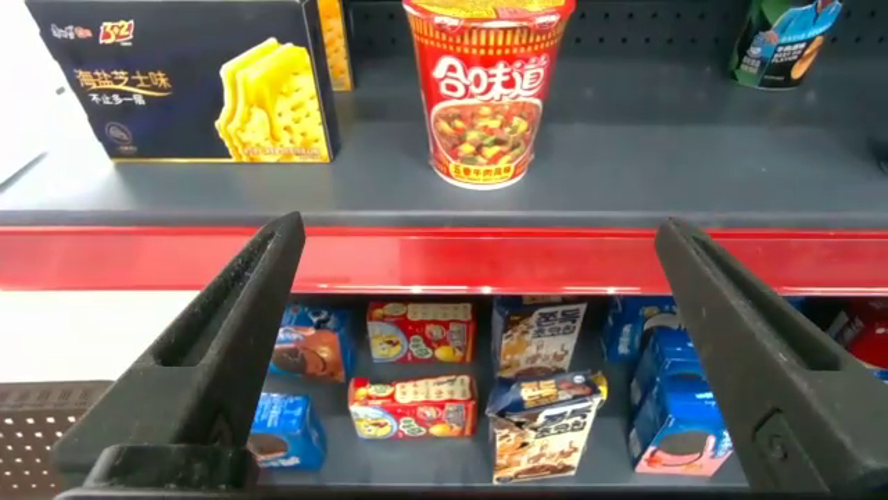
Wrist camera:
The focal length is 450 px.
| range to the red shelf lip | 269 millimetres |
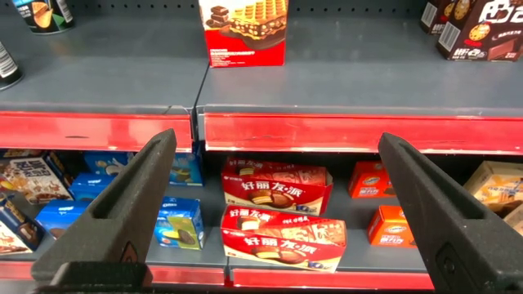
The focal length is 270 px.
| range to the wafer box at pixel (243, 23) | 304 millimetres |
